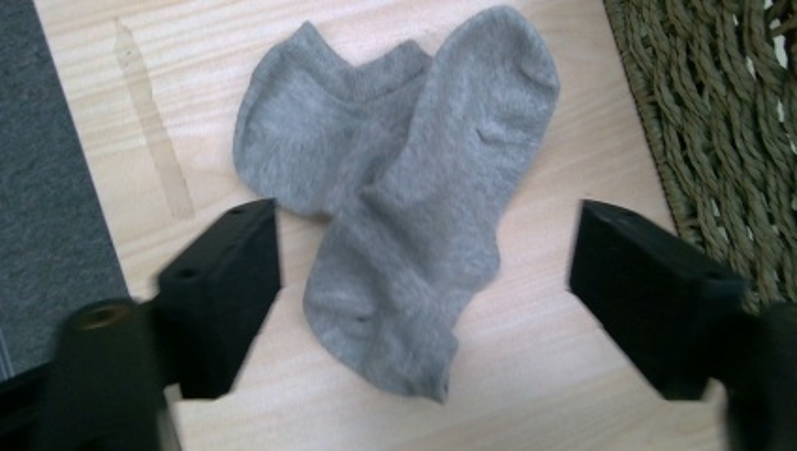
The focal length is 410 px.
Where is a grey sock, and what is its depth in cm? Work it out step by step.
Position in the image: (324, 113)
Endpoints: (247, 93), (403, 143)
Size in pixels = √((403 - 247)² + (143 - 93)²) = 164 px
Actual size ≈ 7.0 cm
Depth = focal length × actual size / size in pixels = 410 × 7.0 / 164 = 17.5 cm
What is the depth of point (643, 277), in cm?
7.8
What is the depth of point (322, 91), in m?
0.177
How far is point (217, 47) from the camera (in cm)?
17.5
